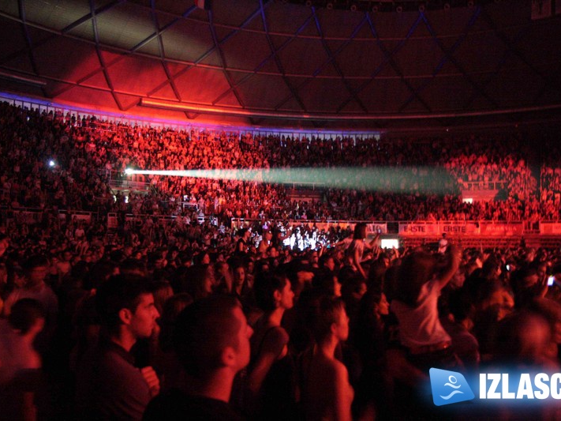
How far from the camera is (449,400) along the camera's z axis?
3457 mm

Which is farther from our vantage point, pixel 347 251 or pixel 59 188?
pixel 59 188

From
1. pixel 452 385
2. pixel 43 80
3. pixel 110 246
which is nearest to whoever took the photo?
pixel 452 385

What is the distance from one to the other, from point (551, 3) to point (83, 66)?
22.1 metres

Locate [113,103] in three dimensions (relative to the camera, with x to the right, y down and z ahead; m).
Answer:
(-9.41, -6.04, 31.03)

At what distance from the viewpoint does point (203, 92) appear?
32.5 metres

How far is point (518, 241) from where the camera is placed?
24.6 m

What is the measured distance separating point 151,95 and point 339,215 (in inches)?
499

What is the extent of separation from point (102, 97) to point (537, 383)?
100ft

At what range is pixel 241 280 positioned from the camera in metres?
6.72

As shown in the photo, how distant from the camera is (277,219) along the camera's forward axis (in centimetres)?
2689

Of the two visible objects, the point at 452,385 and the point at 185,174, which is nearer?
the point at 452,385

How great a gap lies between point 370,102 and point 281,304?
31639mm

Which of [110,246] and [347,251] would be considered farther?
[110,246]

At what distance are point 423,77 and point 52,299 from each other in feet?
100

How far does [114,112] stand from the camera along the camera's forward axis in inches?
1230

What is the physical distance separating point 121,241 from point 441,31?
21225 millimetres

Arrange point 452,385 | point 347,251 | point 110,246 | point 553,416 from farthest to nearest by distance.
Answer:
point 110,246 > point 347,251 > point 452,385 > point 553,416

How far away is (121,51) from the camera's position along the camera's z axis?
28674 millimetres

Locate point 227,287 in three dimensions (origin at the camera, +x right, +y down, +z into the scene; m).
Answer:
(-0.57, 0.82, 5.95)

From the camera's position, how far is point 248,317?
4.19 m

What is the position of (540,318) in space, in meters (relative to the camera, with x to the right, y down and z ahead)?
(1.39, 0.58, 2.96)

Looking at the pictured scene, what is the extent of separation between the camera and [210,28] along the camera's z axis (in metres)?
29.5
